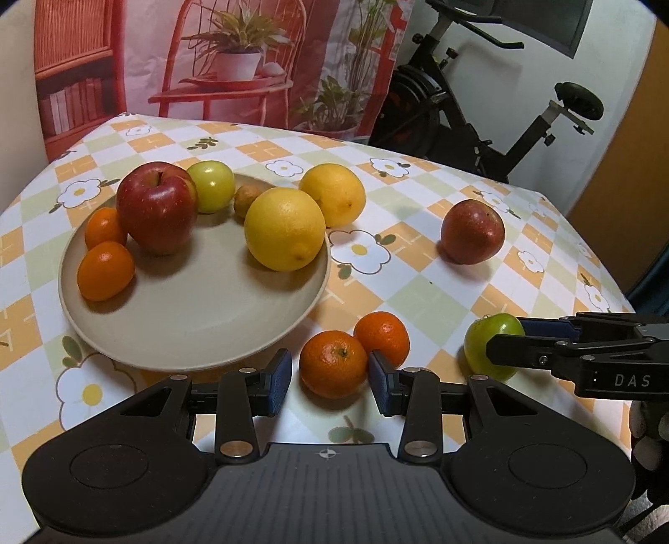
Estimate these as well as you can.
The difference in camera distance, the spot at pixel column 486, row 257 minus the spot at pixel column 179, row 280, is 2.9 inches.
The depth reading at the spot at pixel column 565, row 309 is 11.2 inches.
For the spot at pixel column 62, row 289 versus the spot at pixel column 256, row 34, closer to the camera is the spot at pixel column 62, row 289.
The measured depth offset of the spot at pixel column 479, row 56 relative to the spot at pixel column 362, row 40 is 7.7 inches.
